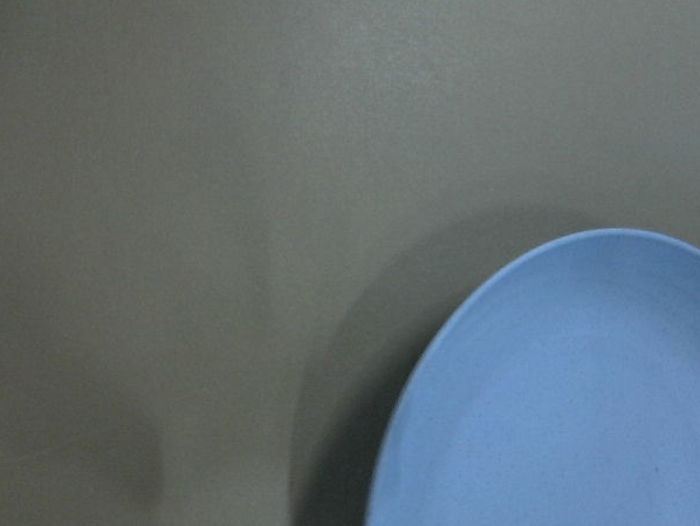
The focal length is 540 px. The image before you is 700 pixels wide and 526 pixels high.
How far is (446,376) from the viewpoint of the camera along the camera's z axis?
7.59 inches

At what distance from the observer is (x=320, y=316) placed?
18.7cm

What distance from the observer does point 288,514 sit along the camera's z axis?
0.173 m

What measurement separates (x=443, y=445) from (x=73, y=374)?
0.406 feet

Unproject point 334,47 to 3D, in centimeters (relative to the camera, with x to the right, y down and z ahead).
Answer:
(-0.6, -8.0, 20.4)

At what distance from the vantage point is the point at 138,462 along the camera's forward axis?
0.160m

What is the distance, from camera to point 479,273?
21.3cm

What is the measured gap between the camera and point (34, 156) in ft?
0.530

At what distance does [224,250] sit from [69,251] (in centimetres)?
4.6

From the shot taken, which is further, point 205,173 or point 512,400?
point 512,400

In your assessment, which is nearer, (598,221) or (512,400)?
(512,400)

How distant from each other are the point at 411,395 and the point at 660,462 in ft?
0.428

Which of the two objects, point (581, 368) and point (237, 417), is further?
point (581, 368)

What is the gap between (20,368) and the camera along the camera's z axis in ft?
0.499

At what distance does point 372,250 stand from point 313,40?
80mm

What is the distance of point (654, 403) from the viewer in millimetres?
234

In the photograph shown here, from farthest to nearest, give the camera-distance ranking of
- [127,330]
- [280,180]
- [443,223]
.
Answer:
[443,223]
[280,180]
[127,330]

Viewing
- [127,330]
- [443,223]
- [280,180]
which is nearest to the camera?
[127,330]

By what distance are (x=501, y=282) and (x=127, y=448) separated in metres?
0.133

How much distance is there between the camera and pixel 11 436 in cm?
14.9

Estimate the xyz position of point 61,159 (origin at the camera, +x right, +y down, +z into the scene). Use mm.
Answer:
(-87, -31, 164)

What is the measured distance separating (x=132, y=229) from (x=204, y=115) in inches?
1.78

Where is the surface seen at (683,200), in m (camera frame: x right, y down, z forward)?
(0.159, -0.030, 0.261)
